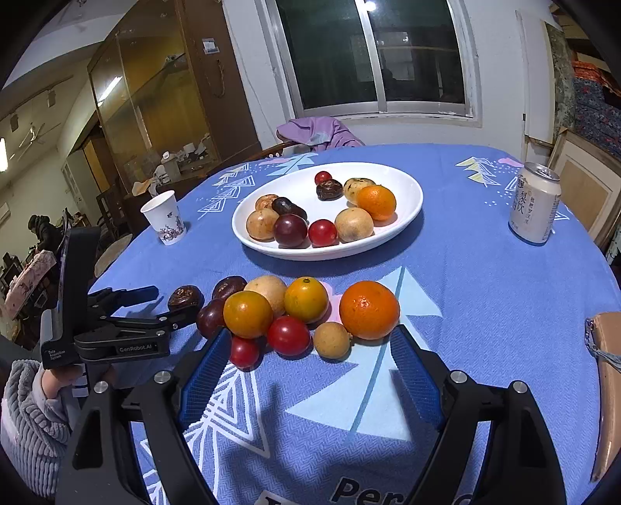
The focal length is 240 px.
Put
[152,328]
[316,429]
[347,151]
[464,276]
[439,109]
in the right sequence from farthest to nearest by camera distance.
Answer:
1. [439,109]
2. [347,151]
3. [464,276]
4. [152,328]
5. [316,429]

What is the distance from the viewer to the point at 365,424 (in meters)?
0.129

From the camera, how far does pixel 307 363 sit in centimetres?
17.6

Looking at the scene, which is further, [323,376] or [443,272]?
[443,272]

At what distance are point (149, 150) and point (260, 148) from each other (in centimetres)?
88.9

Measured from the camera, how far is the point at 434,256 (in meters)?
0.231

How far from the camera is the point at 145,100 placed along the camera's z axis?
3.229 ft

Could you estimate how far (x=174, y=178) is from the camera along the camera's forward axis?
1.181 meters

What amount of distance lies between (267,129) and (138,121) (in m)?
0.956

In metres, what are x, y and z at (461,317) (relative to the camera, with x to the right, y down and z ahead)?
(0.125, 0.044, 0.170)

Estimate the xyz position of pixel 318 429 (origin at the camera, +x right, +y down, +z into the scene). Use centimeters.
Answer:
(0.4, 11.0, 13.3)

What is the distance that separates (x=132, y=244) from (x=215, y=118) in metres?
0.963

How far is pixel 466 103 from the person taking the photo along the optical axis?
92.2 cm

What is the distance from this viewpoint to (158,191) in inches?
47.80

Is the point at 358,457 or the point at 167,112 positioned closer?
the point at 358,457

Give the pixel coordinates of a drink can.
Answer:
(535, 204)

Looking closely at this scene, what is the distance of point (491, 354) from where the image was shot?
137 millimetres

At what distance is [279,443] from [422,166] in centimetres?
48.3
